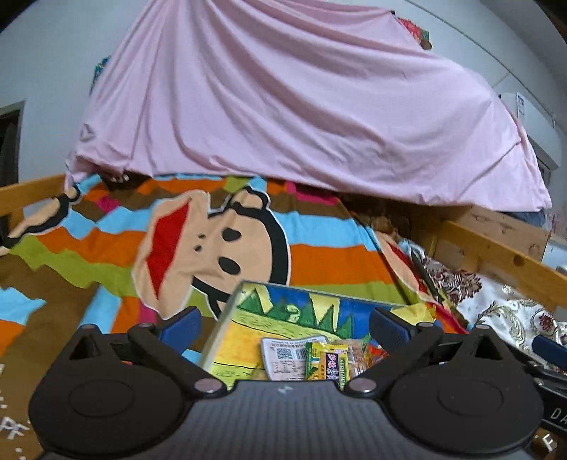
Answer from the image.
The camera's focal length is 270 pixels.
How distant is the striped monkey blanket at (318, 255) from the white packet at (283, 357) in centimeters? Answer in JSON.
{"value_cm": 25.1}
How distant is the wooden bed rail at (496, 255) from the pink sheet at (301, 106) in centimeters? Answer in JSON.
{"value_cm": 61.6}
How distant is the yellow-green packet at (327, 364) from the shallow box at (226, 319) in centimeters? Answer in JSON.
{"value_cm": 16.6}
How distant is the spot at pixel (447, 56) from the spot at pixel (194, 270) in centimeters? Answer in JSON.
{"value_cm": 146.9}
